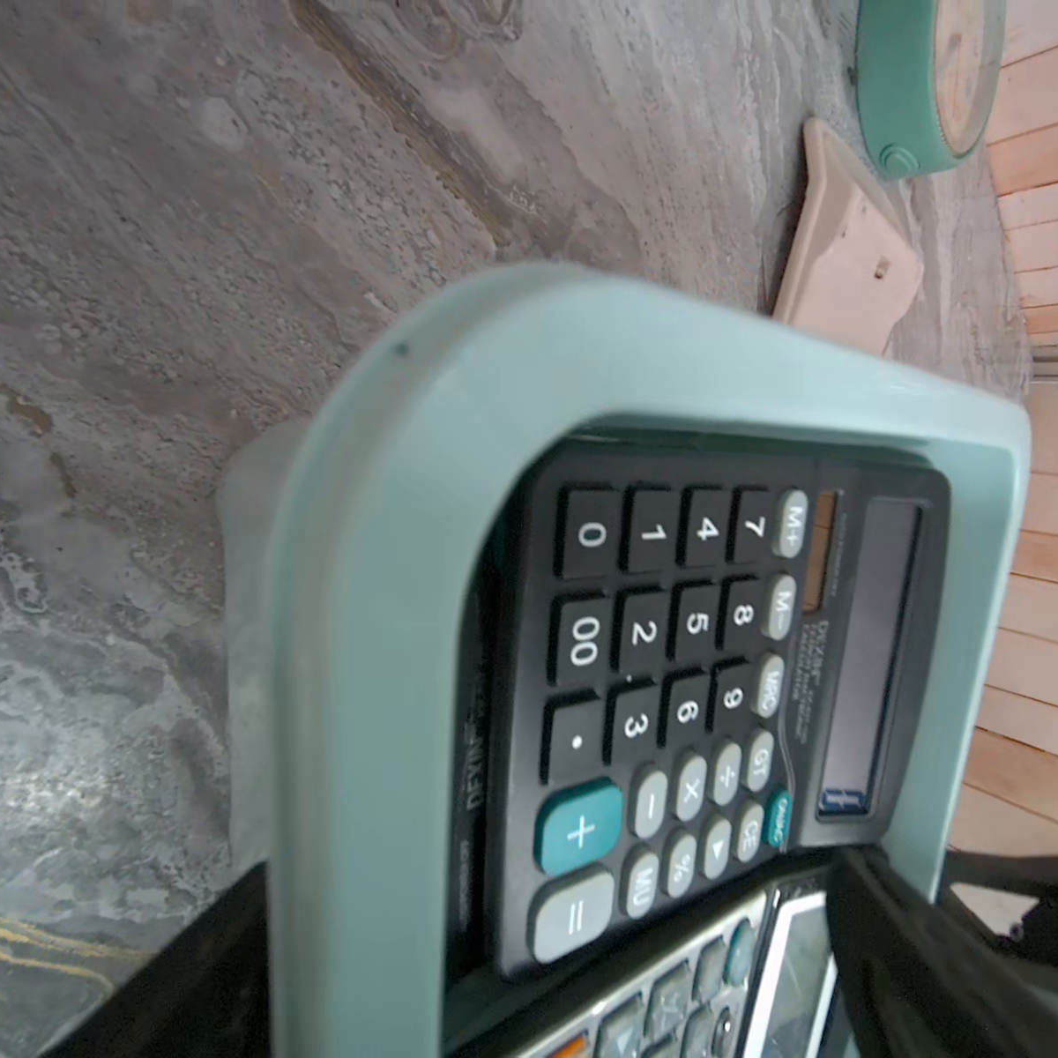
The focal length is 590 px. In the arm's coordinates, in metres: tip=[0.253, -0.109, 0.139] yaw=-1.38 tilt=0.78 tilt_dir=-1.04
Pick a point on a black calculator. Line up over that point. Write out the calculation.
Black calculator: at (700, 644)
Spot straight below the gripper: (290, 642)
Offset right in the picture ~ 0.038 m
Offset up in the picture ~ 0.026 m
Picture right, in the arm's axes = (cos(yaw), sin(yaw)) = (cos(-1.38), sin(-1.38)) = (0.190, -0.982)
Picture up, in the arm's axes = (-sin(yaw), cos(yaw)) = (0.982, 0.190)
Move = offset right * picture right + offset up * picture up = 0.038 * (0.190, -0.982) + 0.026 * (0.982, 0.190) = (0.033, -0.032) m
Goal = tip + move = (0.253, -0.109) + (0.033, -0.032) = (0.286, -0.141) m
Length of the move = sqrt(0.033**2 + (-0.032)**2) = 0.046 m
Lined up before moving (within 0.02 m)? 0.046 >= 0.02, so no
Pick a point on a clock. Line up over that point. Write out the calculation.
Clock: at (929, 46)
Spot straight below the gripper: (290, 642)
Offset right in the picture ~ 0.330 m
Offset up in the picture ~ 0.237 m
Picture right, in the arm's axes = (cos(yaw), sin(yaw)) = (cos(-1.38), sin(-1.38)) = (0.190, -0.982)
Picture up, in the arm's axes = (-sin(yaw), cos(yaw)) = (0.982, 0.190)
Move = offset right * picture right + offset up * picture up = 0.330 * (0.190, -0.982) + 0.237 * (0.982, 0.190) = (0.295, -0.279) m
Goal = tip + move = (0.253, -0.109) + (0.295, -0.279) = (0.548, -0.388) m
Length of the move = sqrt(0.295**2 + (-0.279)**2) = 0.406 m
Lined up before moving (within 0.02 m)? 0.406 >= 0.02, so no
